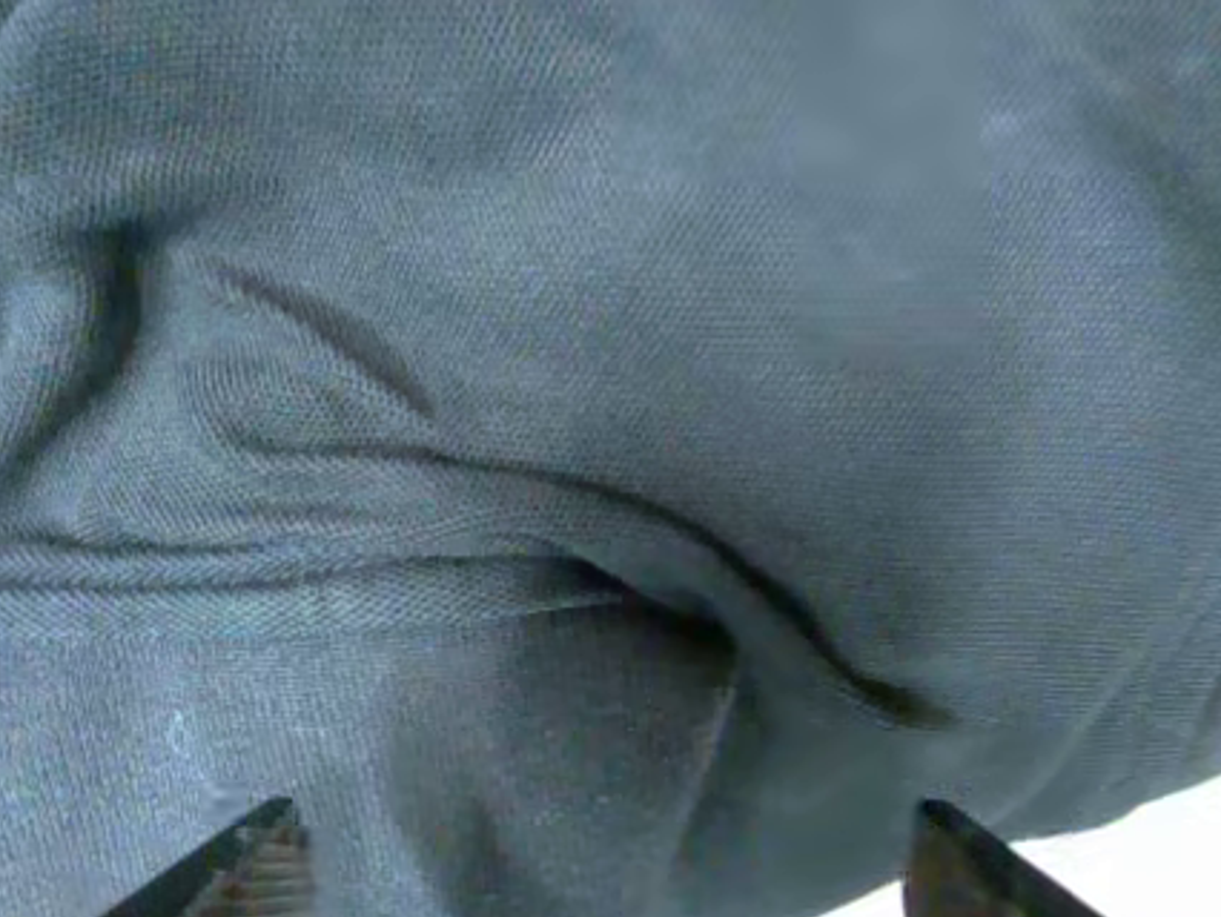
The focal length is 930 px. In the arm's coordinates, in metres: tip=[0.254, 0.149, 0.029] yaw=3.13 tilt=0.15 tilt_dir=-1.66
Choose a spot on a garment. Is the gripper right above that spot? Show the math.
Garment: pixel (437, 416)
Spot straight below the gripper: (604, 679)
Error right in the image ≈ -0.021 m
Error up in the image ≈ 0.037 m
Image right, in the arm's axes = (cos(yaw), sin(yaw)) = (cos(3.13), sin(3.13)) = (-1.000, 0.012)
Image up, in the arm's axes = (-sin(yaw), cos(yaw)) = (-0.012, -1.000)
Move = error right * image right + error up * image up = -0.021 * (-1.000, 0.012) + 0.037 * (-0.012, -1.000) = (0.021, -0.037) m
Target = tip + move = (0.254, 0.149) + (0.021, -0.037) = (0.275, 0.112) m
Length of the move = sqrt(0.021^2 + (-0.037)^2) = 0.043 m
Lined up (within 0.02 m)? 0.043 >= 0.02, so no
